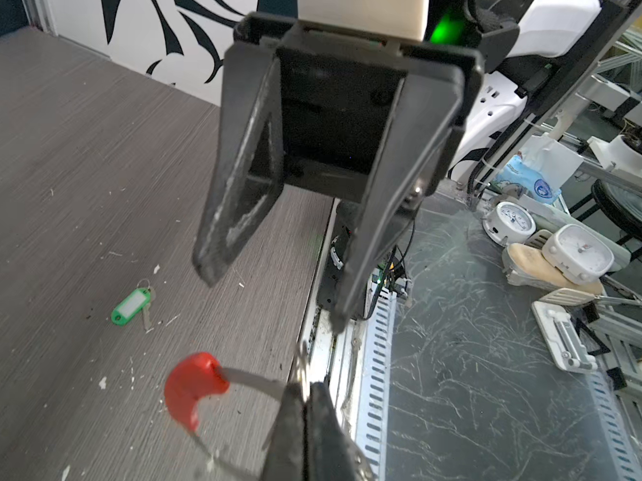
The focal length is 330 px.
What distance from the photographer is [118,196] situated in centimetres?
47.7

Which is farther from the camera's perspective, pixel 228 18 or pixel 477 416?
pixel 228 18

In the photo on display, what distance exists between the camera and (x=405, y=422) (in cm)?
42.7

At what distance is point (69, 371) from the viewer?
1.123 feet

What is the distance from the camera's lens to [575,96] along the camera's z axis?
577 mm

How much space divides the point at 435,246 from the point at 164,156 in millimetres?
512

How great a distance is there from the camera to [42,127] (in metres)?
0.502

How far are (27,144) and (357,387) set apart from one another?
1.945 ft

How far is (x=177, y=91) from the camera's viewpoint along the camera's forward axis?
65.9cm

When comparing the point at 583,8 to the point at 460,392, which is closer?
the point at 583,8

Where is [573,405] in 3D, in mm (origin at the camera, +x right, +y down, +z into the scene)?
(368, 225, 520)

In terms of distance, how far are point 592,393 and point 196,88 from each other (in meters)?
0.915

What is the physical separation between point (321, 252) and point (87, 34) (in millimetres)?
715

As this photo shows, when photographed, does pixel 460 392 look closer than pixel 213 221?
No

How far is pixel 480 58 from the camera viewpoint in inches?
4.81

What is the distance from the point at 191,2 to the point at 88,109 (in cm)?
27.7

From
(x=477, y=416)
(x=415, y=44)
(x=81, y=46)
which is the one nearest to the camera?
(x=415, y=44)

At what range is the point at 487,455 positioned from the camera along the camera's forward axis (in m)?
0.437

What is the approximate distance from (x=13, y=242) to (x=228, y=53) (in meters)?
0.455

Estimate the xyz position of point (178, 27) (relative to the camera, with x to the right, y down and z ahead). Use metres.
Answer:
(-0.299, -0.418, 0.642)

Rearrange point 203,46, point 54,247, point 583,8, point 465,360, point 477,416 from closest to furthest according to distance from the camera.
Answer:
1. point 583,8
2. point 54,247
3. point 477,416
4. point 465,360
5. point 203,46

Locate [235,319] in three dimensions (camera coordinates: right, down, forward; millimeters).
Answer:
(-112, 95, 432)

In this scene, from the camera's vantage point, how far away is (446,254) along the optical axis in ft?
2.047
